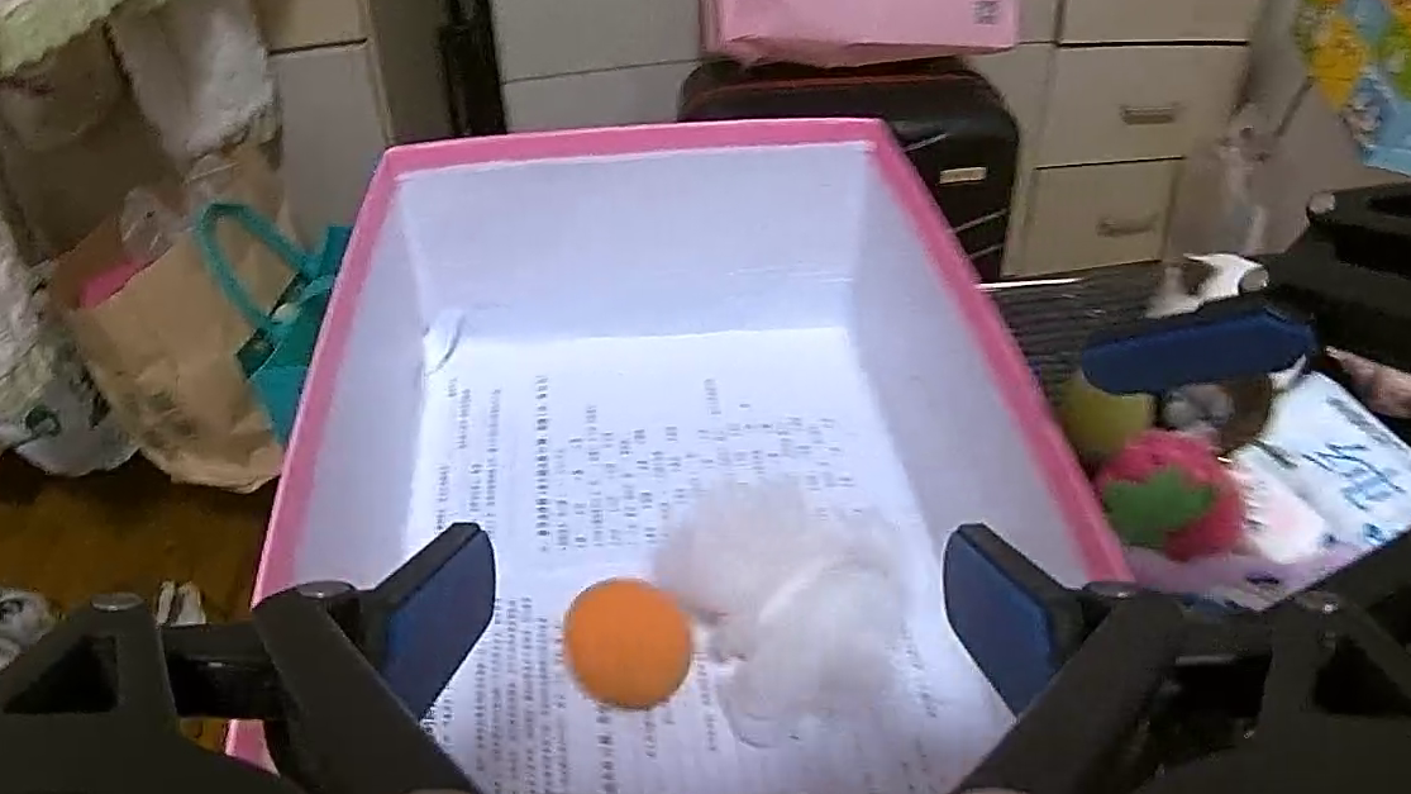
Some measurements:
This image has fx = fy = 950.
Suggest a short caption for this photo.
Orange ball and white fluff in a box
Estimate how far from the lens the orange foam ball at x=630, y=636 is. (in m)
roughly 0.274 m
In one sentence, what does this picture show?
A gripper's blue-padded fingers are poised over an open pink-rimmed box lined with printed paper, which holds an orange ball and some fluffy white material, with bags, a suitcase and drawers around it.
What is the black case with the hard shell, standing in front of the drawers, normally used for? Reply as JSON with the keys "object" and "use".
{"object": "suitcase", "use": "carrying clothes and belongings when travelling"}
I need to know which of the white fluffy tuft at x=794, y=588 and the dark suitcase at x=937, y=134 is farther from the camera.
the dark suitcase
